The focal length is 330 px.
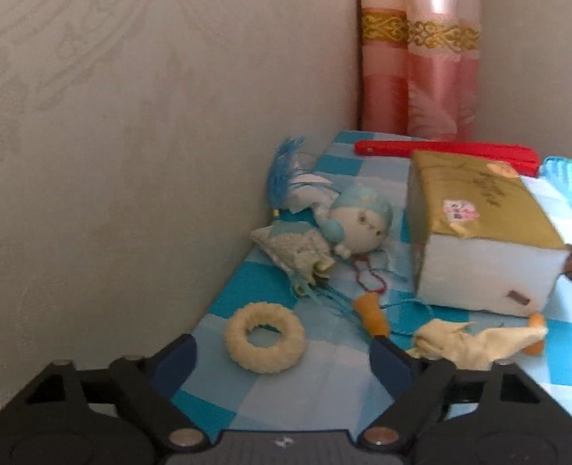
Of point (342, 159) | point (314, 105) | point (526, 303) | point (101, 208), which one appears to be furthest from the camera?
point (342, 159)

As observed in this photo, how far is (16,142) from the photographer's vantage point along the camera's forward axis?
0.253ft

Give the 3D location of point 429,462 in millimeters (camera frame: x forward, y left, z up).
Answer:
(46, -27, -42)

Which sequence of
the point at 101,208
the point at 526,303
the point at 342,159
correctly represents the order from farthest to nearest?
the point at 342,159 > the point at 526,303 > the point at 101,208

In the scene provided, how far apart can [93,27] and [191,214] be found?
11.7cm

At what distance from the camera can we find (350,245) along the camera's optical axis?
22.8cm

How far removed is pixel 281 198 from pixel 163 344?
0.512ft

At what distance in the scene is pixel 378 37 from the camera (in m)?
0.53

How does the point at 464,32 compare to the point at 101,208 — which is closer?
the point at 101,208

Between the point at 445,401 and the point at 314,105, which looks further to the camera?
the point at 314,105

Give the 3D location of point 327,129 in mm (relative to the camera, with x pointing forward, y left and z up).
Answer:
(436, -56, 142)

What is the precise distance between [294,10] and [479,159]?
215mm

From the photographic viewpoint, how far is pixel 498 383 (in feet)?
0.23

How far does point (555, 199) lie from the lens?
0.32 metres

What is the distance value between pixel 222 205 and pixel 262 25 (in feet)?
0.47

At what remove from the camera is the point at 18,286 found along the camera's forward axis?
0.278 ft

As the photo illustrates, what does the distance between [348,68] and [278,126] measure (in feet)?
1.02

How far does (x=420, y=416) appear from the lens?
0.06 meters

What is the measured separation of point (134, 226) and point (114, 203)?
18 millimetres

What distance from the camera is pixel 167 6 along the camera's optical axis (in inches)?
4.91

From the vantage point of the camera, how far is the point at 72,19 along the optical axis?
0.268ft

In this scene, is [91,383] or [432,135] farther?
[432,135]

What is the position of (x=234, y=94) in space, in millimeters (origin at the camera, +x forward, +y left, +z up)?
(203, 33, 91)
